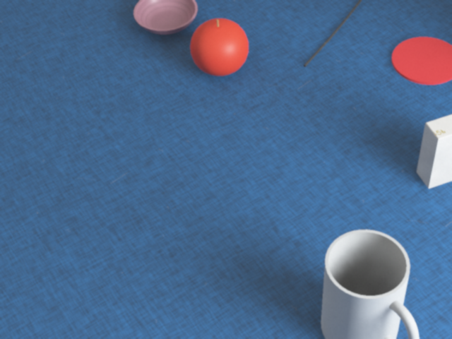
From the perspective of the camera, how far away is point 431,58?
113.5 centimetres

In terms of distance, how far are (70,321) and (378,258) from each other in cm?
32.9

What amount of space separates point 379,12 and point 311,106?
216 millimetres

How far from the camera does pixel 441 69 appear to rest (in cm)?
112.0

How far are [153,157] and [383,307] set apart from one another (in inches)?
14.95

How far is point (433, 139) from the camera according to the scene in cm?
94.1

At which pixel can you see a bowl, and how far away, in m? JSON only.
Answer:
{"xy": [165, 15], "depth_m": 1.225}

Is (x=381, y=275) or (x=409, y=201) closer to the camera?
(x=381, y=275)

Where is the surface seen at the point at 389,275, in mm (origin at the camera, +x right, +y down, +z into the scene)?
(164, 106, 850)

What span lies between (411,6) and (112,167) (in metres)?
0.499

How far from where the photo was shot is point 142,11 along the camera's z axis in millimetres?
1218

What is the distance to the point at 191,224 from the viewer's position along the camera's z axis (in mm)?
976

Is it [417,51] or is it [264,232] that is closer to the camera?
[264,232]

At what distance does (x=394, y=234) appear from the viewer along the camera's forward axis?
95.2cm

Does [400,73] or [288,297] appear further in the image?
[400,73]

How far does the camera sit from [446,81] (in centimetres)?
111.0

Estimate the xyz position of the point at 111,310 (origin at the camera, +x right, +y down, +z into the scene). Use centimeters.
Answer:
(-12.2, 15.0, 90.4)

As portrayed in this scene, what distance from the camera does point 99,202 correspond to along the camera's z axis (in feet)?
3.294
